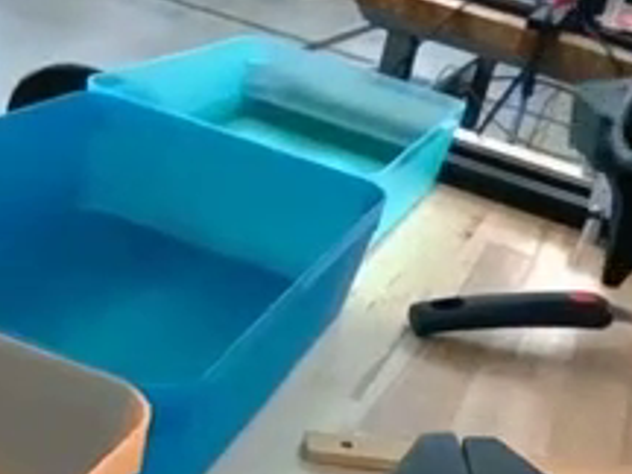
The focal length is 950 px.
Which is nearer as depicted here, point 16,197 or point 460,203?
point 16,197

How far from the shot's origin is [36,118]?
508 millimetres

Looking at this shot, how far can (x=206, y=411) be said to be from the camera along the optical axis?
12.64 inches

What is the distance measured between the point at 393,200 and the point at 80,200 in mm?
189

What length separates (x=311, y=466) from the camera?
1.256 feet

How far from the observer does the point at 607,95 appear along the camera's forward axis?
0.493 meters

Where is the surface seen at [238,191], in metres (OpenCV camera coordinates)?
(-0.042, -0.024, 0.533)

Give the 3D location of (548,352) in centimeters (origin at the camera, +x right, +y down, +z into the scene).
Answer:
(13.1, 6.5, 52.5)

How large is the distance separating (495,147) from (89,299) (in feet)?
1.502

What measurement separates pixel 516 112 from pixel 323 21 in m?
3.029

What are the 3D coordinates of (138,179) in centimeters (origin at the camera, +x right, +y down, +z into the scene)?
(-10.0, -3.1, 55.5)

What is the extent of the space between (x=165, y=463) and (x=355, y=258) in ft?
0.597

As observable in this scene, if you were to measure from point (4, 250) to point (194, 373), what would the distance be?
5.47 inches

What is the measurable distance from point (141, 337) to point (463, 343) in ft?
0.575

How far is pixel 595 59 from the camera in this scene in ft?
5.113

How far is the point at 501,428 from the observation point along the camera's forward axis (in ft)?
1.441

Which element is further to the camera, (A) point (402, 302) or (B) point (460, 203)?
(B) point (460, 203)

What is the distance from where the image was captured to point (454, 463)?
0.095 m

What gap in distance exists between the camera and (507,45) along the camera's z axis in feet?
5.436

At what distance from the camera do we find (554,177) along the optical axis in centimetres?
78.6
